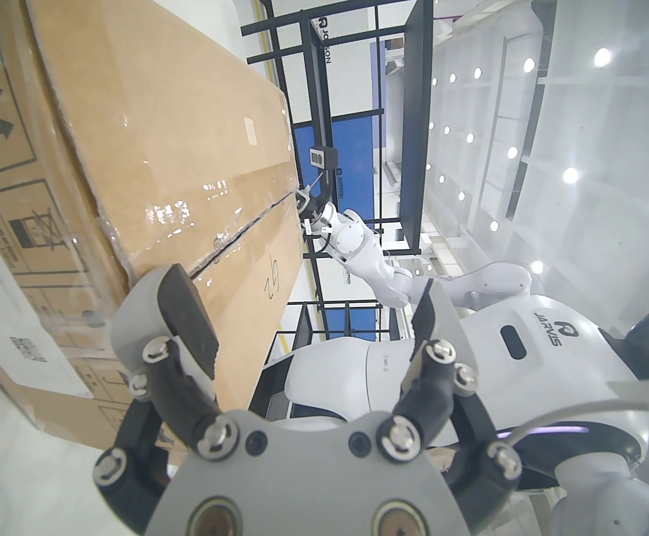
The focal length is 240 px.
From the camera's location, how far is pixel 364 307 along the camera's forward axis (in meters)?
3.103

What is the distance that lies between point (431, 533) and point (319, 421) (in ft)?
1.762

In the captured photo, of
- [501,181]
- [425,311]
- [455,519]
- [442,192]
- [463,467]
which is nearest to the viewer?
[455,519]

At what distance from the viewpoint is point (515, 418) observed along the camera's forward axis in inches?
13.90

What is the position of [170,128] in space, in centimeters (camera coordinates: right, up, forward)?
(-7.0, 6.3, 10.4)

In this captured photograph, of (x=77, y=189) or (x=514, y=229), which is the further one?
(x=514, y=229)

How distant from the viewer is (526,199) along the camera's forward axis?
4.080 meters

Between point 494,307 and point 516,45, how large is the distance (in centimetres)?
523.7

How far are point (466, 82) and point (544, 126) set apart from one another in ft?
5.790

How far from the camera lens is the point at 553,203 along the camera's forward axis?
3675 mm

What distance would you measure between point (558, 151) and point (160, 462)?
5151 mm

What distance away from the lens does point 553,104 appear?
11.019ft

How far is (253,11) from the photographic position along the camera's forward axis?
2.130m

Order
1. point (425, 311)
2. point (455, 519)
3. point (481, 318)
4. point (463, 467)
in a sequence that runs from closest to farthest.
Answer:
point (455, 519), point (463, 467), point (425, 311), point (481, 318)

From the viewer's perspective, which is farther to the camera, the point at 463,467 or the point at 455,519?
the point at 463,467

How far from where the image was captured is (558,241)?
3663mm

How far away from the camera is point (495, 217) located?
4581mm

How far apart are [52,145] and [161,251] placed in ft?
0.155

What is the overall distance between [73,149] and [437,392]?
13.0 cm

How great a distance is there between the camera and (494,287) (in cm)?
59.8

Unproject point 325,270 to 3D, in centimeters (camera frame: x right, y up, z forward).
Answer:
(0.6, -3.2, 374.1)

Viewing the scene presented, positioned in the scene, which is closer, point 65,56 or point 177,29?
point 65,56

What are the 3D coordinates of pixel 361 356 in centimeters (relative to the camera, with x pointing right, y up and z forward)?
(8.2, -19.6, 53.6)
